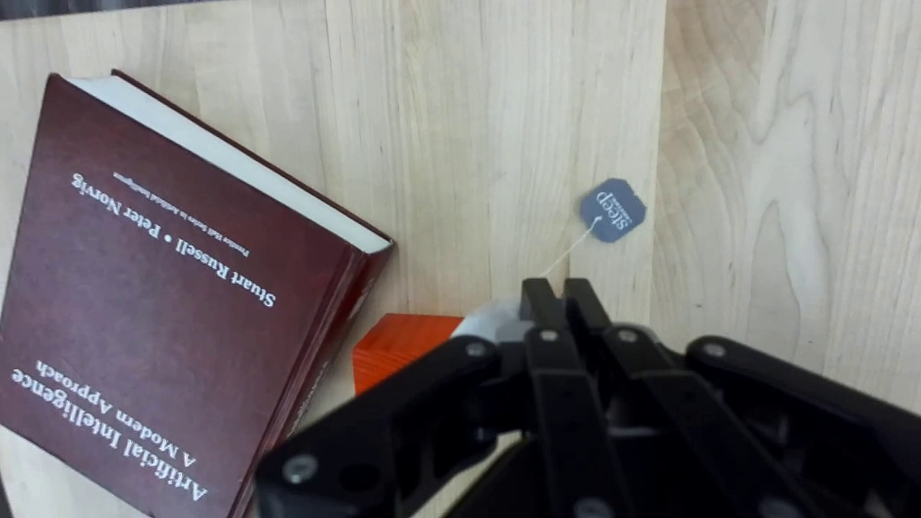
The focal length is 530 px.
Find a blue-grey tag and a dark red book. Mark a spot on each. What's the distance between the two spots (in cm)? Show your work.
Blue-grey tag: pixel (611, 210), depth ≈ 27.0 cm
Dark red book: pixel (165, 288), depth ≈ 29.7 cm
Gap across the image ≈ 24.7 cm
Depth gap = 29.7 − 27.0 = 2.7 cm
Straight-line distance = √(gap across the image² + depth gap²) = √(24.7² + 2.7²) = 24.8 cm
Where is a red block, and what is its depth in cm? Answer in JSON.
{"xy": [404, 338], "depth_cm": 27.8}
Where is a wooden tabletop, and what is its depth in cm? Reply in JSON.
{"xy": [755, 302], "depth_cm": 26.7}
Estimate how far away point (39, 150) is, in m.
0.292
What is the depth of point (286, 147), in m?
0.300
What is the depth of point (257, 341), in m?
0.292
